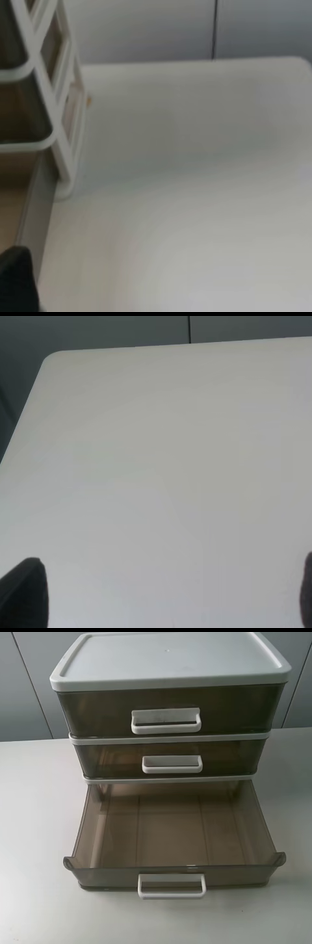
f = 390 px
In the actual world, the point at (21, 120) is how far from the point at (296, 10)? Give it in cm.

54.2

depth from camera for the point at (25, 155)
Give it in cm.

46.4

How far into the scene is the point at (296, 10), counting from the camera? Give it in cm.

71.4

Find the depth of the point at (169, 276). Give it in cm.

42.4

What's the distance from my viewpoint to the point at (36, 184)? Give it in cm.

42.6

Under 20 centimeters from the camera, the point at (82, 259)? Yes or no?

no

